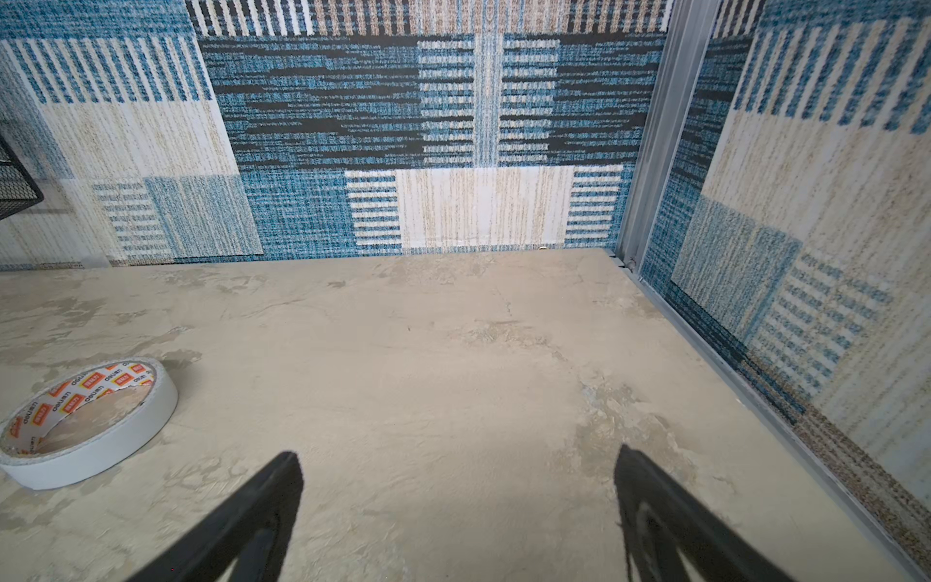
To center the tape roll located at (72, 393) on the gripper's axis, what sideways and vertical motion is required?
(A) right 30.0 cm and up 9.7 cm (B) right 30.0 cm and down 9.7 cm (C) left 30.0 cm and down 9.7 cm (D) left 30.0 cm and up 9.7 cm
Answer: C
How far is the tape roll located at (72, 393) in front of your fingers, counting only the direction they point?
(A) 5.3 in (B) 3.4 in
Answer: A
